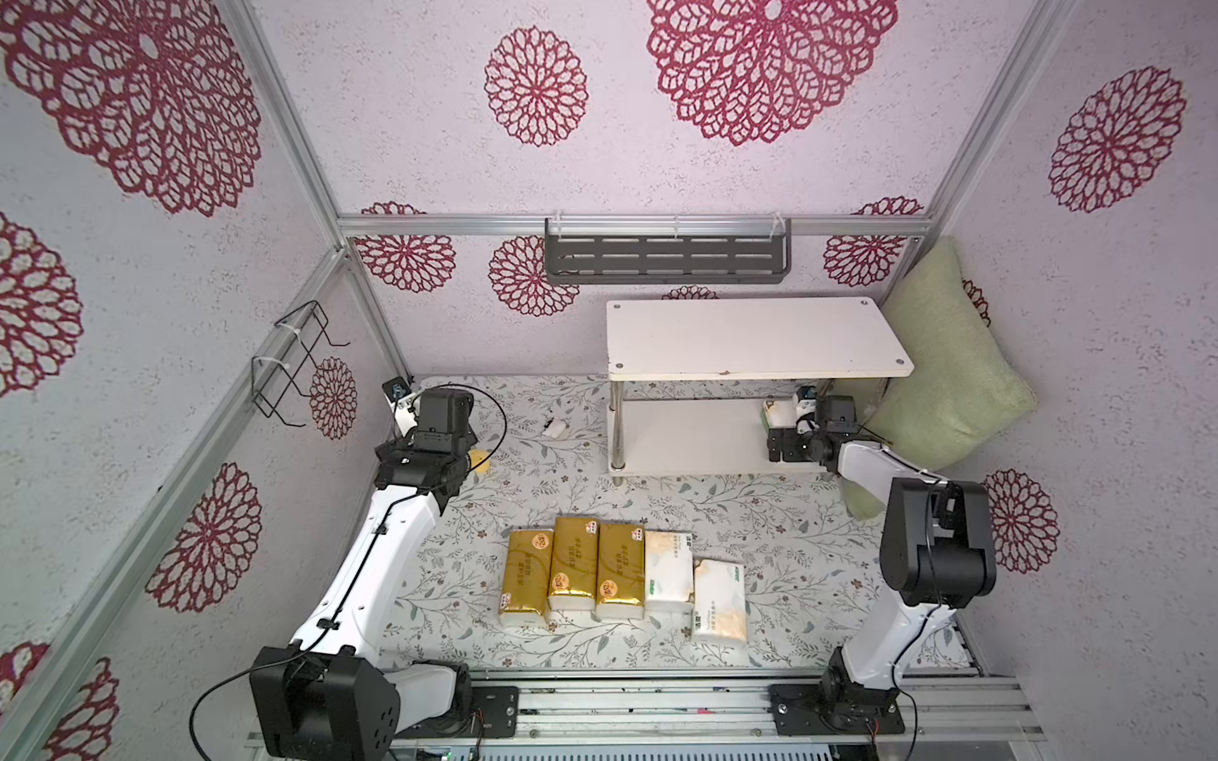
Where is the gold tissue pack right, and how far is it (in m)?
(620, 583), 0.817 m
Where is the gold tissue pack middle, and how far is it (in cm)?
(575, 542), 86.5 cm
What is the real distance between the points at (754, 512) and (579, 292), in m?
0.63
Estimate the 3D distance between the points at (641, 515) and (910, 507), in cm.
54.7
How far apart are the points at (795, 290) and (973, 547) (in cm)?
74.8
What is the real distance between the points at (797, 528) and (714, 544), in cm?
17.8
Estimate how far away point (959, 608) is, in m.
0.52
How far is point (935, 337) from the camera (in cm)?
81.8
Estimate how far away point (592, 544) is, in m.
0.87
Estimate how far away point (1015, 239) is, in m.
0.79
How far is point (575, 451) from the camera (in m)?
1.09
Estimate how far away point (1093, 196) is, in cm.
66.1
